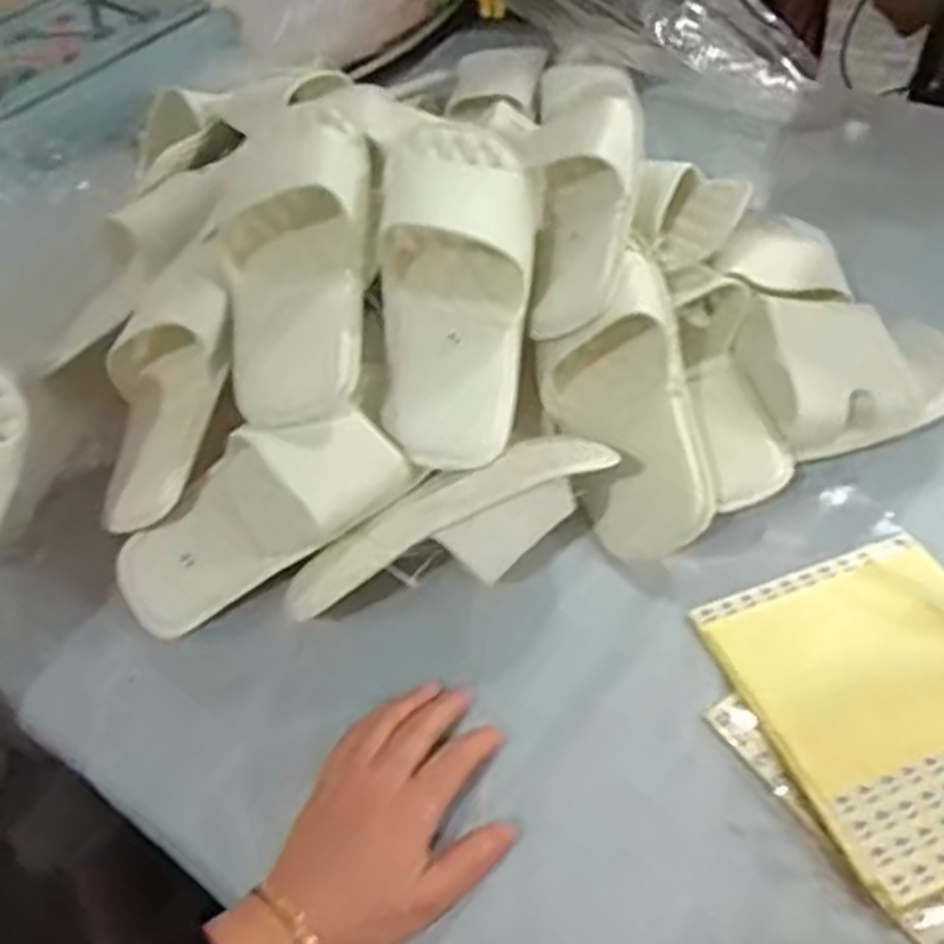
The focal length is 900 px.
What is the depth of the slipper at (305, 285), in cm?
63.0
